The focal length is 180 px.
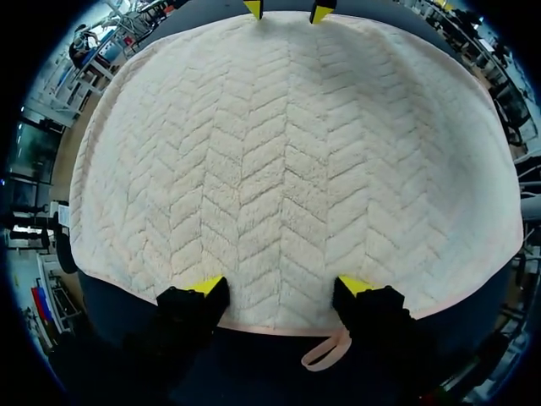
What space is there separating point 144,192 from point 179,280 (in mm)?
75

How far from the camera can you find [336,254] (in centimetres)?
10.2

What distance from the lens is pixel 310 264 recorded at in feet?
0.337

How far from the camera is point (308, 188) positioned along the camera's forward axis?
0.106m

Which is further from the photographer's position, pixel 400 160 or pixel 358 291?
pixel 400 160

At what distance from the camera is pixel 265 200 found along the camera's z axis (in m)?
0.108

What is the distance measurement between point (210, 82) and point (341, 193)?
0.463 feet

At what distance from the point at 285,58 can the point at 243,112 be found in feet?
0.231

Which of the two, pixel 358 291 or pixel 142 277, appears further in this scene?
pixel 142 277

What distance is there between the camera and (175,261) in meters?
0.109

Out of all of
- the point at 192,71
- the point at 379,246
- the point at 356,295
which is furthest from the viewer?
the point at 192,71

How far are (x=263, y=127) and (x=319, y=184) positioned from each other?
0.171 feet

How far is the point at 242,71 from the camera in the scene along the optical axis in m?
0.117

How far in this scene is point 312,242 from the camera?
0.340 feet

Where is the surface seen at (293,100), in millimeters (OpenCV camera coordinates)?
(11, -78, 111)

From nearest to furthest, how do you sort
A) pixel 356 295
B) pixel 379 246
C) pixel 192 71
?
1. pixel 356 295
2. pixel 379 246
3. pixel 192 71

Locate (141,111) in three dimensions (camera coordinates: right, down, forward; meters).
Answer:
(-0.139, -0.100, 0.122)

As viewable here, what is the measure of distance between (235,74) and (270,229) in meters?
0.131

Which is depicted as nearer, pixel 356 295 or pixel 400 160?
pixel 356 295

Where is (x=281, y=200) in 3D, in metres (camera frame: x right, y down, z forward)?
(0.002, -0.005, 0.107)

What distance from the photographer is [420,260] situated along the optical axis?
96 mm

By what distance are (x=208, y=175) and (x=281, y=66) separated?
0.109 metres

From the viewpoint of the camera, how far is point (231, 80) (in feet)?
0.384
